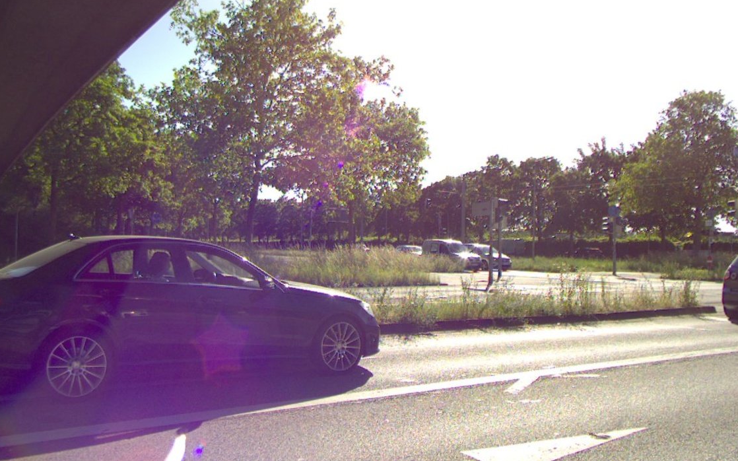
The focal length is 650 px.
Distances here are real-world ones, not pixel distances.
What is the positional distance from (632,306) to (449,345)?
24.2ft

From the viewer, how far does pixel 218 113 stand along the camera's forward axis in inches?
840

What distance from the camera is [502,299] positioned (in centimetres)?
1247

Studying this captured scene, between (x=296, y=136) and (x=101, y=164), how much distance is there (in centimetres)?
1107

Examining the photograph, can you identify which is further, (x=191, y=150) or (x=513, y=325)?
(x=191, y=150)

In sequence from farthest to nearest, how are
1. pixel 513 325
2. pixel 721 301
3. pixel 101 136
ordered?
1. pixel 101 136
2. pixel 721 301
3. pixel 513 325

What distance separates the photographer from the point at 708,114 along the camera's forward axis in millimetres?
51151

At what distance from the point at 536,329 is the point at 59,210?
118 ft

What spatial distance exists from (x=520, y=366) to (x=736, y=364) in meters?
2.71

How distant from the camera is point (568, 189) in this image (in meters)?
72.3

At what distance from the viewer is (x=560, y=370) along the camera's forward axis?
7.44 m

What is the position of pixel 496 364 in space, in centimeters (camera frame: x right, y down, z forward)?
(143, 147, 761)

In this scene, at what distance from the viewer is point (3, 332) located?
5305mm

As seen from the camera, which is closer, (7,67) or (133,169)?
(7,67)

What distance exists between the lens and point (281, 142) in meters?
24.7

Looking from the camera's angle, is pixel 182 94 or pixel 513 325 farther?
pixel 182 94

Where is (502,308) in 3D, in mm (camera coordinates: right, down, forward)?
(2429, 1396, 12416)

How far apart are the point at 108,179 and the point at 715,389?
32.9m

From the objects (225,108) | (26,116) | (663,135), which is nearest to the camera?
(225,108)

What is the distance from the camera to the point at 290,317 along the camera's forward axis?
6941 mm

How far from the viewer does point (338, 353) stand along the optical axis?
800 centimetres

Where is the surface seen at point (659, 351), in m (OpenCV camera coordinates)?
(3.71, 1.51, 8.88)

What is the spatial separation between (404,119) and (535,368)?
27944mm
